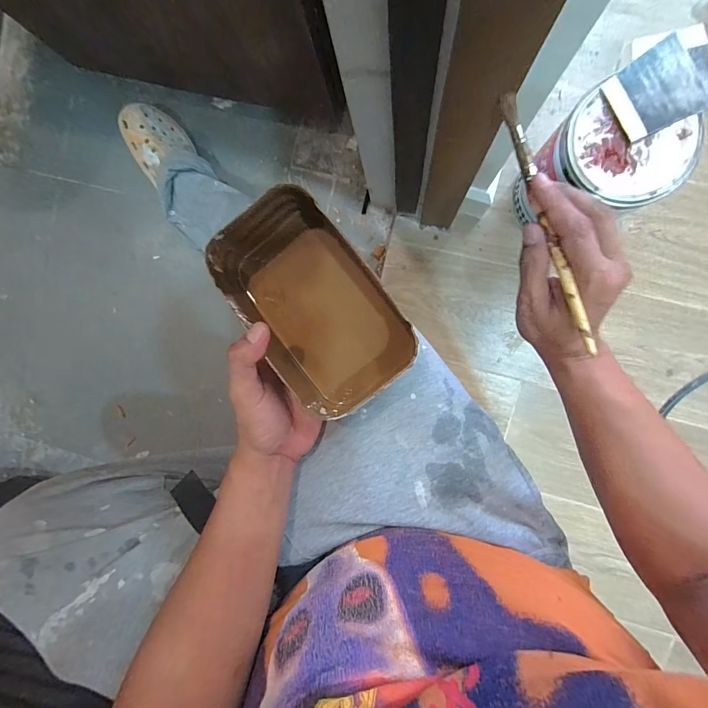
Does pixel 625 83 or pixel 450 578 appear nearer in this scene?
pixel 450 578

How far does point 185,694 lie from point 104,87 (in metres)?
1.063

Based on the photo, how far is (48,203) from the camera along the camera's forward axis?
81.7 cm

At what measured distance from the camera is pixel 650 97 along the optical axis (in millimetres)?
442

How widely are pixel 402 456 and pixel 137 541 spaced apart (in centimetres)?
27.7

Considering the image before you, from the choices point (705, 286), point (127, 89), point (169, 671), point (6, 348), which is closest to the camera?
point (169, 671)

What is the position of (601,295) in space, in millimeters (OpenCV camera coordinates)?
(193, -45, 281)

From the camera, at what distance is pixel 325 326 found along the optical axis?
0.343m

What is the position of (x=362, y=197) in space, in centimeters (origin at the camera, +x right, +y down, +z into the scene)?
(1.6, -31.4, 72.4)

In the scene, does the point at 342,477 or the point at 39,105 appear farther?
the point at 39,105

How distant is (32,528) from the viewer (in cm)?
34.6

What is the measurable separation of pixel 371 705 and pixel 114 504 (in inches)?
12.54

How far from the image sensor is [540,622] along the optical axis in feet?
0.816

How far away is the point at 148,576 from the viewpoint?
0.344 metres

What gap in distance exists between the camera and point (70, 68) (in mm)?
786

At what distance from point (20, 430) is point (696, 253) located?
1.506 meters

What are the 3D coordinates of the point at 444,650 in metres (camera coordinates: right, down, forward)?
(0.056, 0.184, 0.223)

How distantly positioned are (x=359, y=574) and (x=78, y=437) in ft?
2.929

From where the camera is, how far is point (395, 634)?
0.236 meters

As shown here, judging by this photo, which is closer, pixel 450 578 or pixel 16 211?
pixel 450 578

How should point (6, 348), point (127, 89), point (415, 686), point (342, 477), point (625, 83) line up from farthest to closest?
1. point (6, 348)
2. point (127, 89)
3. point (625, 83)
4. point (342, 477)
5. point (415, 686)

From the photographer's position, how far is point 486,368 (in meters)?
0.703

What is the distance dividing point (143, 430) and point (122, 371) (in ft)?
0.469
